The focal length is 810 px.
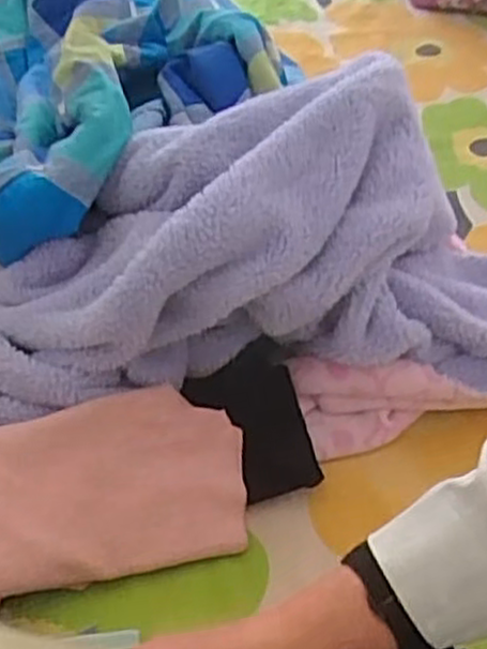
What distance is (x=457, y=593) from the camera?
15.18 inches

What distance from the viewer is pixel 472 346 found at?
2.521 feet

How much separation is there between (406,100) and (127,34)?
34.9 cm

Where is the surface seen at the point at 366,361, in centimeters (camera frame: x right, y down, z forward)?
(11.3, 3.5, 74.0)

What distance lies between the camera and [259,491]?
71.3 cm

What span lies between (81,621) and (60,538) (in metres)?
0.067

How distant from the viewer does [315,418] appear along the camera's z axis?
766 mm

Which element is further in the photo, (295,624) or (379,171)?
(379,171)

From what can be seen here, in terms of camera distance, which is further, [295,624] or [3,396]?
[3,396]

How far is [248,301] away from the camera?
0.668m

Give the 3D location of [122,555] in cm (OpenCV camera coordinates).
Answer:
(-9.7, 18.5, 63.3)

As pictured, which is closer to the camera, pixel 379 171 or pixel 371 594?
pixel 371 594

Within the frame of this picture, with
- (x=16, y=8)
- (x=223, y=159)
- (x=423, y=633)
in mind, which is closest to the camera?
(x=423, y=633)

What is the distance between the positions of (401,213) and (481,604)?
0.402m

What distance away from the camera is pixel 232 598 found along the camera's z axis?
0.648m

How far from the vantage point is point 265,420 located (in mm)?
733

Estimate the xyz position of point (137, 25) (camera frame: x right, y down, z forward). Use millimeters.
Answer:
(-121, -340, 950)

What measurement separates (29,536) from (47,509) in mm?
26

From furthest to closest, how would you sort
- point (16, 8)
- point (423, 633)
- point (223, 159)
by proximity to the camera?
point (16, 8), point (223, 159), point (423, 633)

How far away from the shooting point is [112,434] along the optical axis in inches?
26.35

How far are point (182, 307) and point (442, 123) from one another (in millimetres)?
689

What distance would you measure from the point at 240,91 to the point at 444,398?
1.276ft

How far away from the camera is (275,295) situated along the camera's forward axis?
68.0 centimetres
